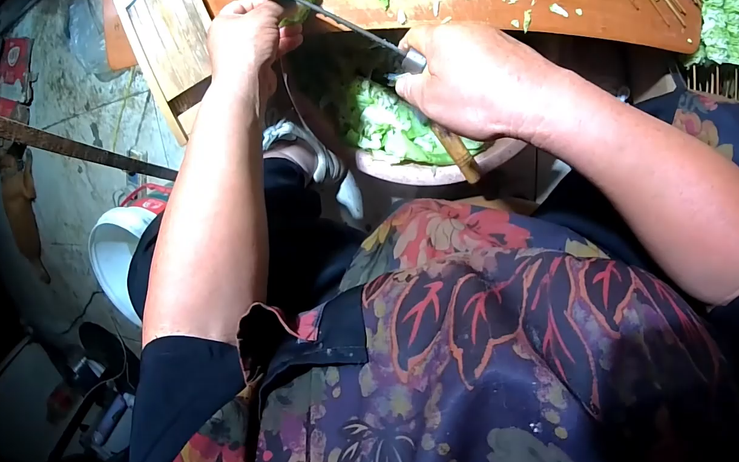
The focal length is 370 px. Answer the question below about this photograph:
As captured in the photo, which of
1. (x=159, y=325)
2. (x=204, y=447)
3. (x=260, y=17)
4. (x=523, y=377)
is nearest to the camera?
(x=523, y=377)

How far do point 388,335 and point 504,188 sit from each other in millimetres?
573

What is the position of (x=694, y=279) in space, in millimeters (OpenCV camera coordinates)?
(197, 37, 164)

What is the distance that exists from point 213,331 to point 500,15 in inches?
14.51

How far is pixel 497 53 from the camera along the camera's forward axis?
0.19 m

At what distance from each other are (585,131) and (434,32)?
0.11 metres

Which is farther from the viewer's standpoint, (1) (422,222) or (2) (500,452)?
(1) (422,222)

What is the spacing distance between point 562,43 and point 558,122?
328 millimetres

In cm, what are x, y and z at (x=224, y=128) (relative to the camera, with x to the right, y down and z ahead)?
(-10.9, -7.2, 25.3)

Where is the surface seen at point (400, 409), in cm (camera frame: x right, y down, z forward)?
(1.2, 8.2, 15.7)

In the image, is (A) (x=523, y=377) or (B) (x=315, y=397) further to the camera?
(B) (x=315, y=397)

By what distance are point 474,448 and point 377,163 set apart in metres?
0.43

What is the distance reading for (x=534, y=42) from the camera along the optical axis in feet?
1.37

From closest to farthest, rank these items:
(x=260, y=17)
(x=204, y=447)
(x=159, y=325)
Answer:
(x=204, y=447) < (x=159, y=325) < (x=260, y=17)

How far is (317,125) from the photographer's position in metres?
0.52

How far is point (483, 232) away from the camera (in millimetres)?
290

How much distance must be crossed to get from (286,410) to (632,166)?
0.744 ft

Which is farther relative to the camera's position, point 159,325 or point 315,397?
point 159,325

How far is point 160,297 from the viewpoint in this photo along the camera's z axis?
0.697 ft

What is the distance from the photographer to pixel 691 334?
13.2 cm

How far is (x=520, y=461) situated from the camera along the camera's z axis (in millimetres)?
130

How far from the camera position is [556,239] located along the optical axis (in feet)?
0.85

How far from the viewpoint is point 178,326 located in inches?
8.21
